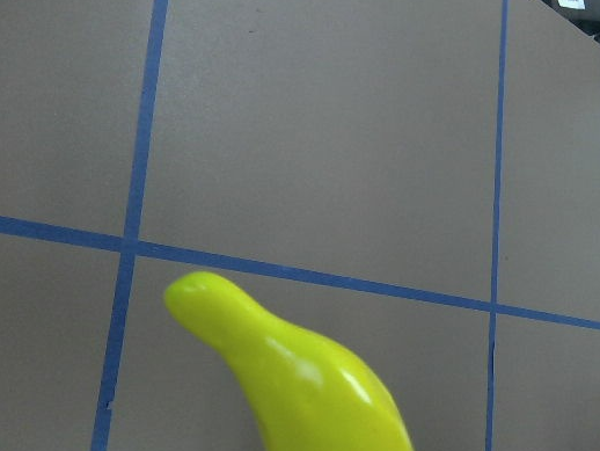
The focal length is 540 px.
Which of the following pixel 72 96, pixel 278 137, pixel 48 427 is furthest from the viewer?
pixel 278 137

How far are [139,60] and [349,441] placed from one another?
12.57 inches

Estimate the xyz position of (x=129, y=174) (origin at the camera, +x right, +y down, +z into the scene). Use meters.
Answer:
(-0.115, -0.034, 0.362)

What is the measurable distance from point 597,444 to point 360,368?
0.668 metres

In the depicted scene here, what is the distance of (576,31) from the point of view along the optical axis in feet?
2.415

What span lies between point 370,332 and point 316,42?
0.256 meters

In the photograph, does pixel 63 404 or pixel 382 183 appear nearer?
pixel 63 404

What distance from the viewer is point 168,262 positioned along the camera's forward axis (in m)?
0.371

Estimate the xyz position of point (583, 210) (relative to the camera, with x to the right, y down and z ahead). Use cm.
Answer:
(36.7, -1.9, 70.1)

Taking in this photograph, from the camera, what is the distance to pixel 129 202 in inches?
14.17

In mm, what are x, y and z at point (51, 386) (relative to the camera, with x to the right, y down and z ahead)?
(-150, 97, 320)

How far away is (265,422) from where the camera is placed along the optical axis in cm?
14.4

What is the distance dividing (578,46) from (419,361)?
0.510 metres

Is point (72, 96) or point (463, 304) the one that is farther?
point (463, 304)

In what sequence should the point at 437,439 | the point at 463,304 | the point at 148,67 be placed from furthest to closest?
the point at 463,304, the point at 437,439, the point at 148,67

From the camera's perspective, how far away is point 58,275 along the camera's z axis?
12.97 inches

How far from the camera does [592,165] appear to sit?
0.726 metres

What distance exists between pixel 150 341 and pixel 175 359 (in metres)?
0.023

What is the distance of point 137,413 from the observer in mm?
347

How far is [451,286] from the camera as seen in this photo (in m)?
0.538

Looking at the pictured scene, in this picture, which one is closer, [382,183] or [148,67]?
[148,67]

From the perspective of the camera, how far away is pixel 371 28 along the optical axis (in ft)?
1.676

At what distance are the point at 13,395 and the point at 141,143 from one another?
17.7 centimetres
